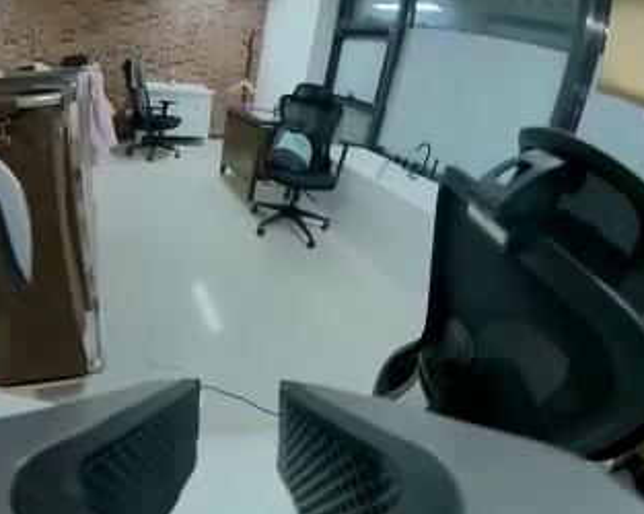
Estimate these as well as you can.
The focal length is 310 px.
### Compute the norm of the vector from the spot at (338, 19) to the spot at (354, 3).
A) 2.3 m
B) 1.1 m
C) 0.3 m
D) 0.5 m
C) 0.3 m

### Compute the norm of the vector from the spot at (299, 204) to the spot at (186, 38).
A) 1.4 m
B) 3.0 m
B) 3.0 m

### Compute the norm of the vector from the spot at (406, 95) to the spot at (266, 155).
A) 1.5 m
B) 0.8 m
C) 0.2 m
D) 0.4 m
A) 1.5 m

